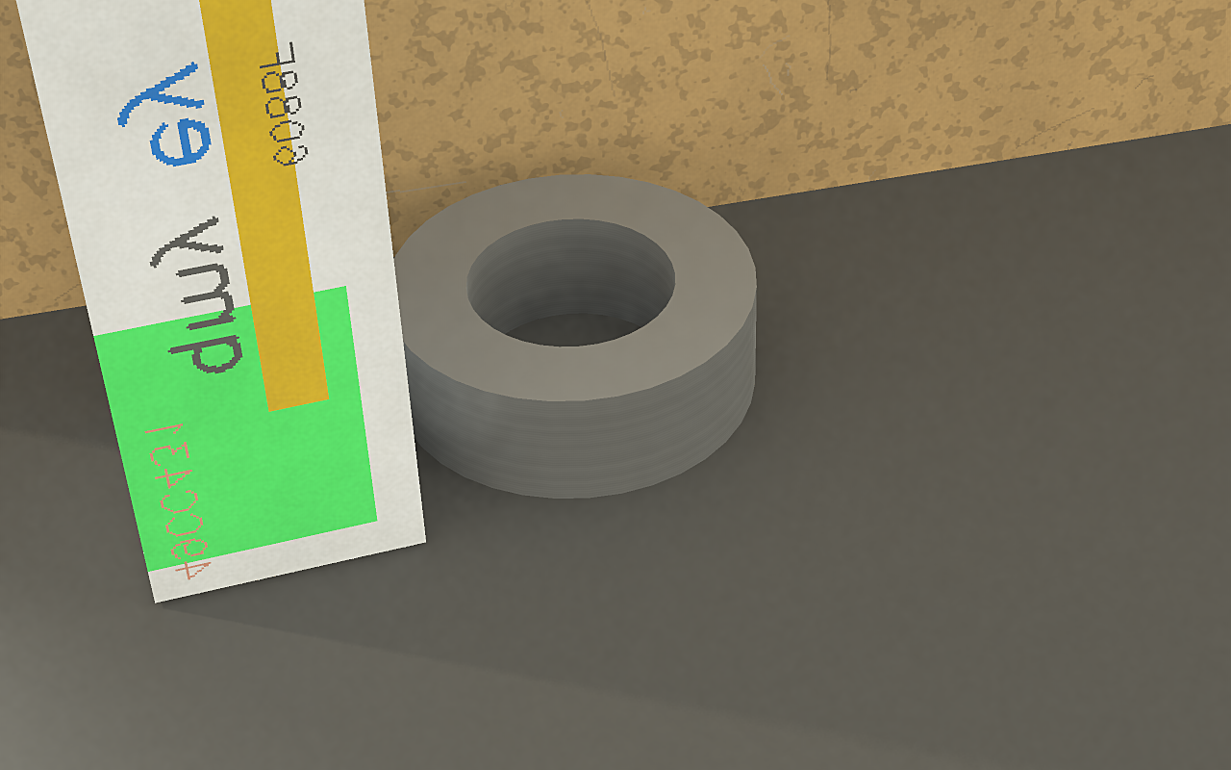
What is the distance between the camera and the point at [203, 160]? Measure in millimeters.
269 mm.

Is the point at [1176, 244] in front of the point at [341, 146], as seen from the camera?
No.

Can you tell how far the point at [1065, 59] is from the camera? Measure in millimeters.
381 mm.

